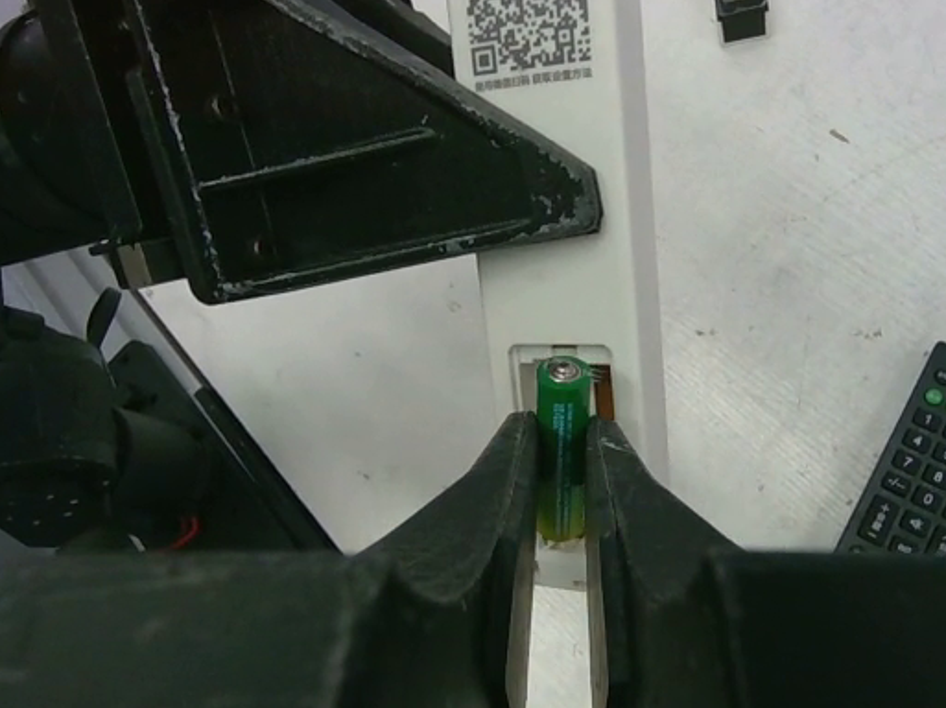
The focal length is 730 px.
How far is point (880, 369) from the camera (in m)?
0.34
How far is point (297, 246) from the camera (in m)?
0.16
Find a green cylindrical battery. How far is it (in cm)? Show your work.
Pixel: (565, 378)
Edge pixels: (564, 358), (564, 539)
Apparent size = 539 - 358 = 181 px
Real size ≈ 3.7 cm
Depth = focal length × real size / apparent size = 730 × 3.7 / 181 = 14.9 cm
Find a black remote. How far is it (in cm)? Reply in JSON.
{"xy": [934, 485], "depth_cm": 30.5}
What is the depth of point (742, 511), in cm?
34.1
